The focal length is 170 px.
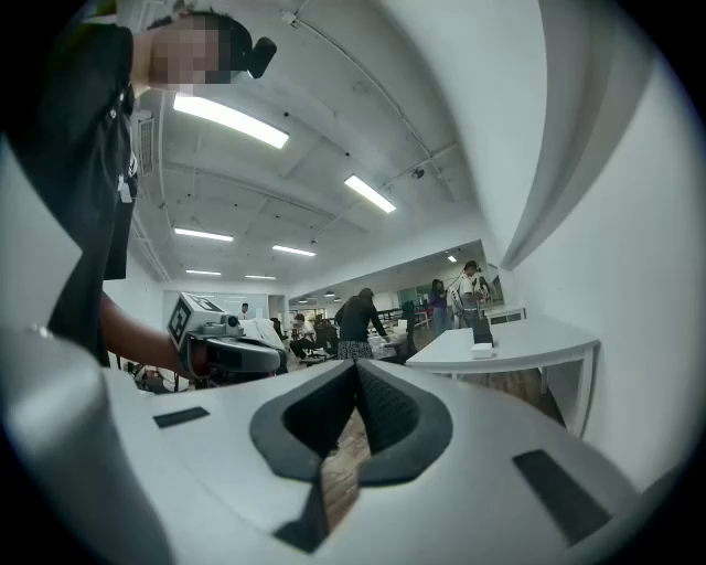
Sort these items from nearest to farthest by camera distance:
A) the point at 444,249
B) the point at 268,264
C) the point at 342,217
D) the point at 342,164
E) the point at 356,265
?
1. the point at 342,164
2. the point at 444,249
3. the point at 342,217
4. the point at 356,265
5. the point at 268,264

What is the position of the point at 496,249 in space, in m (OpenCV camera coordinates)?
(2.447, -0.484, 2.291)

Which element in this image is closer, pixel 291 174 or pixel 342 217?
pixel 291 174

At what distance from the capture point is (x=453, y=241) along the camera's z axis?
10.640ft

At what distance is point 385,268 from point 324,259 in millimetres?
2663

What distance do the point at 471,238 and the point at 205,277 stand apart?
8500mm

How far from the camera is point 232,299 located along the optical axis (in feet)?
17.85

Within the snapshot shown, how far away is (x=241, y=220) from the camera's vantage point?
12.426ft

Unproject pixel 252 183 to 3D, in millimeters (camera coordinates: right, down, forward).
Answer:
(-1862, -1743, 2537)

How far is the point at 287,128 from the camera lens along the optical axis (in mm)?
1683

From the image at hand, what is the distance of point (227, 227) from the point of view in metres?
3.98

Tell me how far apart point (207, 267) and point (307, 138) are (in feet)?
20.48

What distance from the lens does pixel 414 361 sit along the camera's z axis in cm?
89.3

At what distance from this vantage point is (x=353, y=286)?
18.694 feet

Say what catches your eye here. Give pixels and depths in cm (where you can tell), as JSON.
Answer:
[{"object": "container", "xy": [481, 329], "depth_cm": 91.9}, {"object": "table", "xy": [519, 341]}]

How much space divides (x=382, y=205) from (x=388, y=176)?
0.56m

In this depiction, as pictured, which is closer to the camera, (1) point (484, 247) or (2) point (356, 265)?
(1) point (484, 247)

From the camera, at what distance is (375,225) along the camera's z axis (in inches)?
184.95
